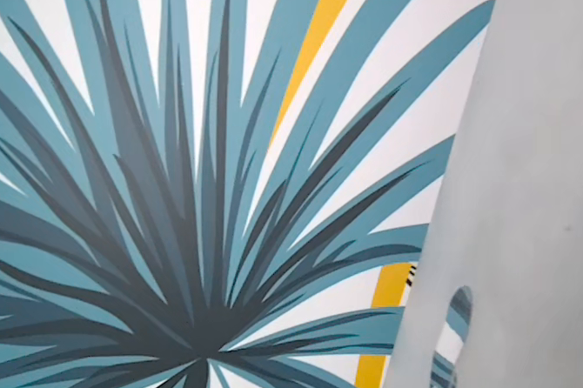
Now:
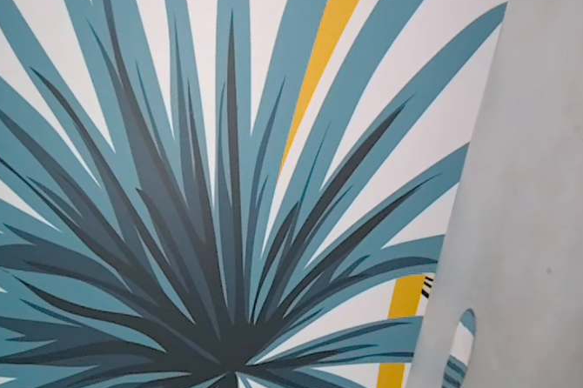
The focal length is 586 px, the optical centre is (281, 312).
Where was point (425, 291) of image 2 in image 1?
[408, 280]
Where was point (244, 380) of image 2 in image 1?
[216, 368]
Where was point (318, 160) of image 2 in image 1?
[309, 137]
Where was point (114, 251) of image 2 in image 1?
[84, 221]
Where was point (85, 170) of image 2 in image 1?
[60, 131]
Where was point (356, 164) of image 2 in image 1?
[348, 145]
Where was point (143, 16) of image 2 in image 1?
out of view
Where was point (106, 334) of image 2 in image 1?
[69, 311]
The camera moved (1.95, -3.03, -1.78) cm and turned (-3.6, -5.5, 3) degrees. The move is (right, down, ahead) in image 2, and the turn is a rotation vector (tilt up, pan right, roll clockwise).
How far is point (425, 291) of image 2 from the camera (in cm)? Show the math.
Match in image 1: (408, 280)
Lens distortion: small
Corrected for the turn = (408, 280) rotated by (3.6, 5.5, -3) degrees = (466, 233)
Parallax in y = 233 − 291 = -58 px
Pixels from centre = 233 − 312 = -79 px
Depth = (focal length × move down − pixels from centre × move ahead) ÷ parallax = (586 × (-3.03) − (-79) × (-1.78)) ÷ (-58) = (-1775.58 − 140.62) ÷ (-58) = -1916.2 ÷ (-58) = 33.0 cm
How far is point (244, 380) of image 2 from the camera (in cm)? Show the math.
Match in image 1: (216, 368)
Lens distortion: small
Corrected for the turn = (216, 368) rotated by (3.6, 5.5, -3) degrees = (275, 333)
Parallax in y = 333 − 380 = -47 px
Pixels from centre = 333 − 312 = 21 px
Depth = (focal length × move down − pixels from centre × move ahead) ÷ parallax = (586 × (-3.03) − 21 × (-1.78)) ÷ (-47) = (-1775.58 − (-37.38)) ÷ (-47) = -1738.2 ÷ (-47) = 37.0 cm
